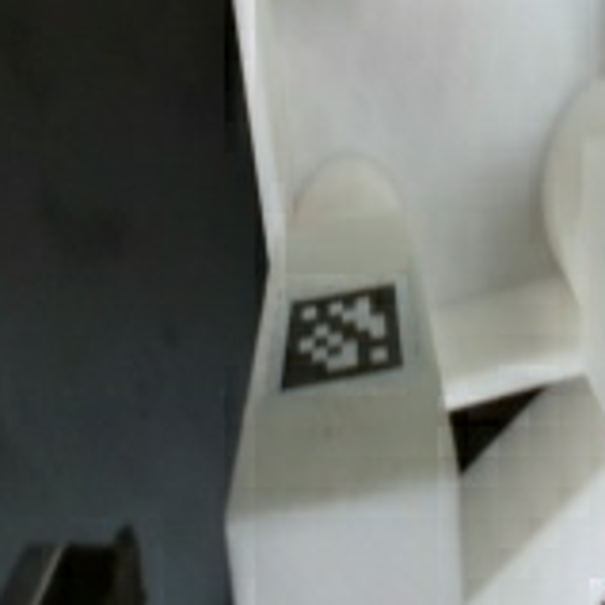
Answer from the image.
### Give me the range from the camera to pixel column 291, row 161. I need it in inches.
6.0 in.

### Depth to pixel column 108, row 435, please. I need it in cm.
18.4 cm.

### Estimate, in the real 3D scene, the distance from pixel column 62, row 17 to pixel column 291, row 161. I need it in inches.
2.4 in.

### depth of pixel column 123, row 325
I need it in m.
0.176 m.

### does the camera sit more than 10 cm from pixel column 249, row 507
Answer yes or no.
No.

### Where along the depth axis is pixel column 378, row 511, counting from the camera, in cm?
7.1 cm.

